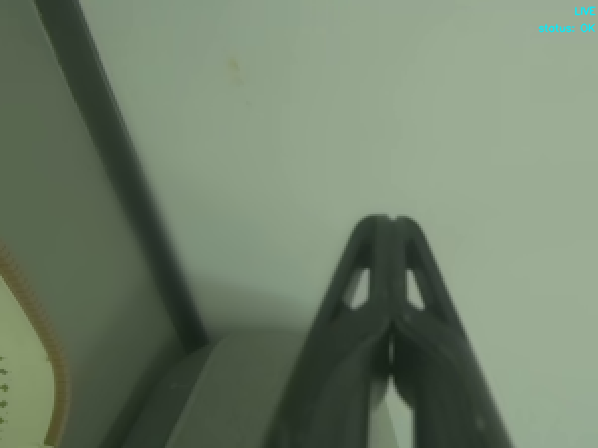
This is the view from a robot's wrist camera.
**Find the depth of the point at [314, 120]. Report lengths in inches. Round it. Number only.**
18

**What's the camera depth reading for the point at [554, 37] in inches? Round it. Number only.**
14

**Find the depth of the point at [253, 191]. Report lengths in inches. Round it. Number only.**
20

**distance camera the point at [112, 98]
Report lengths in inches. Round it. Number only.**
20

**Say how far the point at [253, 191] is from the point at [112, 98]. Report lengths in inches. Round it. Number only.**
6

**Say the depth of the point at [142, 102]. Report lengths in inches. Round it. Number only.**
20

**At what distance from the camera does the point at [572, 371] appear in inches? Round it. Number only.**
19

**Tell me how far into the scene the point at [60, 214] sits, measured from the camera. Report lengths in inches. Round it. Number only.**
20

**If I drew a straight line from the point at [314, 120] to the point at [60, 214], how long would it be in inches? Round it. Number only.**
9

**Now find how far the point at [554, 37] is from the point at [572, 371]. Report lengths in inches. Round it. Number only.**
12

